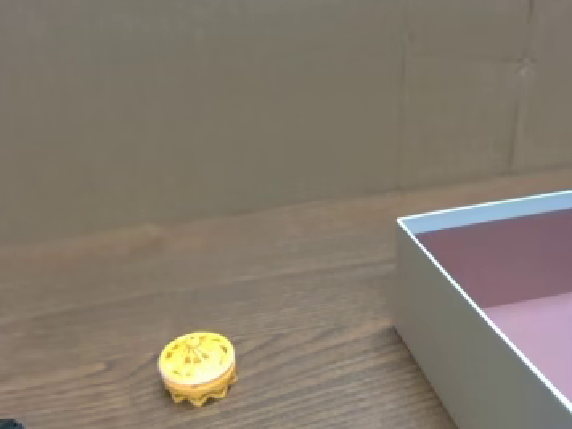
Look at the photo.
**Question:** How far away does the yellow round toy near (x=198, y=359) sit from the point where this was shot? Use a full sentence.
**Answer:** Measured from the camera, the yellow round toy near (x=198, y=359) is 13.7 inches away.

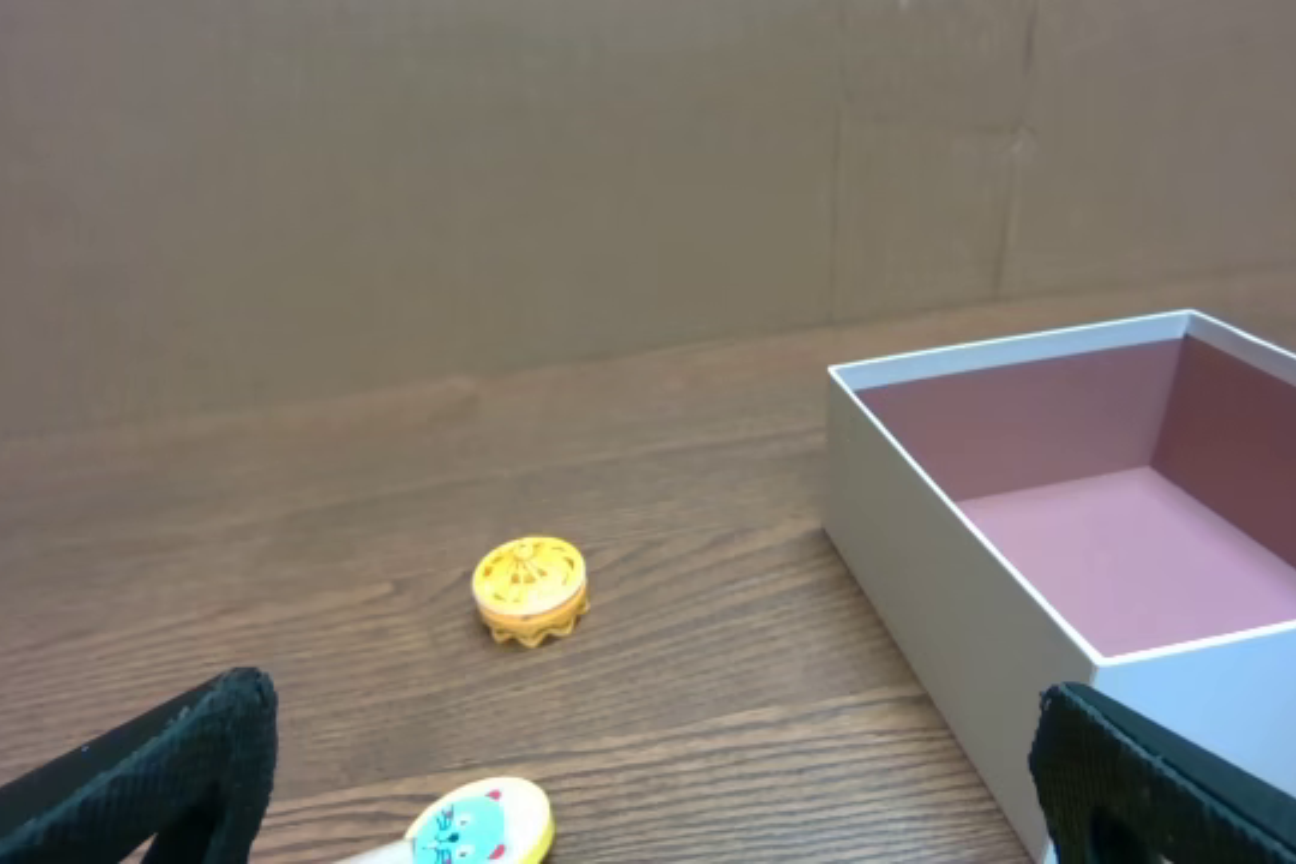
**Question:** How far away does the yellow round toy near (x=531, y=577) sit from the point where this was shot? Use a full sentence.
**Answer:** Measured from the camera, the yellow round toy near (x=531, y=577) is 13.7 inches away.

